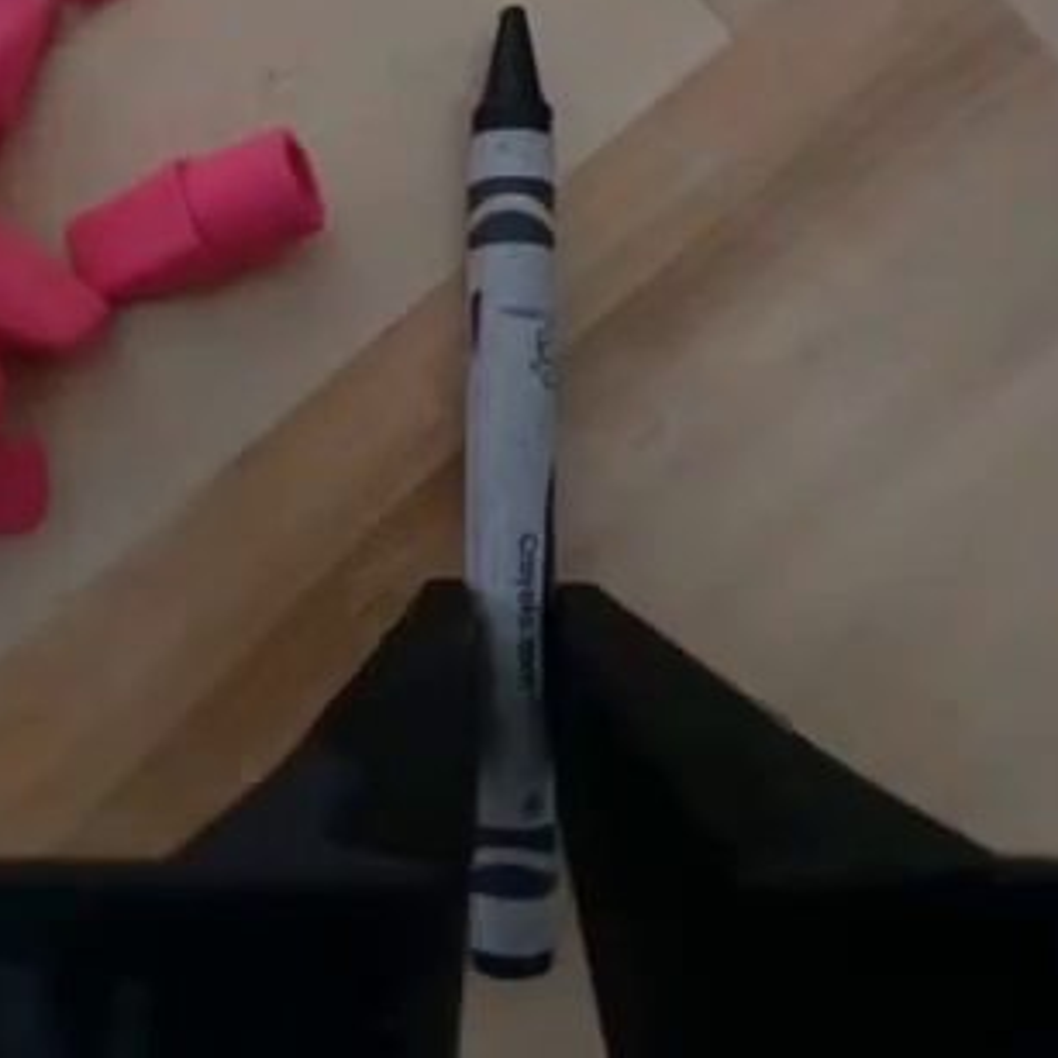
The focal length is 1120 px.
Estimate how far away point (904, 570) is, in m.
0.101
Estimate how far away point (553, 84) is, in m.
0.099
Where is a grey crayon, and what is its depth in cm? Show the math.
Pixel: (511, 156)
Opposite edges: (511, 8), (511, 977)
Size in the image = 977 − 8 = 969 px
True size ≈ 8.4 cm
Depth = focal length × true size ÷ size in the image = 1120 × 8.4 ÷ 969 = 9.7 cm
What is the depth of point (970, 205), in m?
0.101
